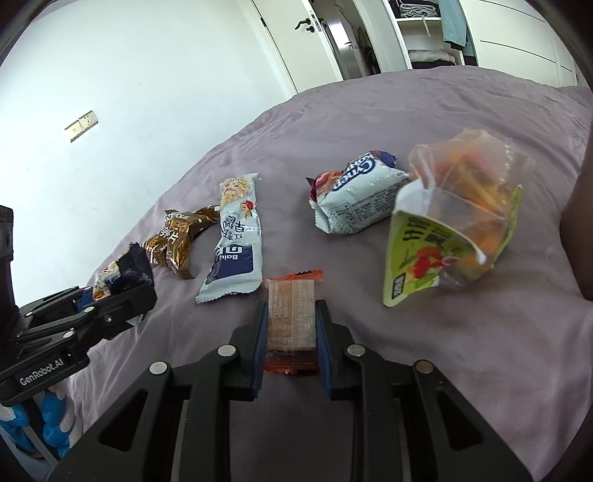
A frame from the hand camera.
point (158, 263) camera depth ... 208 mm
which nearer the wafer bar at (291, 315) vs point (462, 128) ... The wafer bar at (291, 315)
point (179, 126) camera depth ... 1007 mm
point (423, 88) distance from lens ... 355 mm
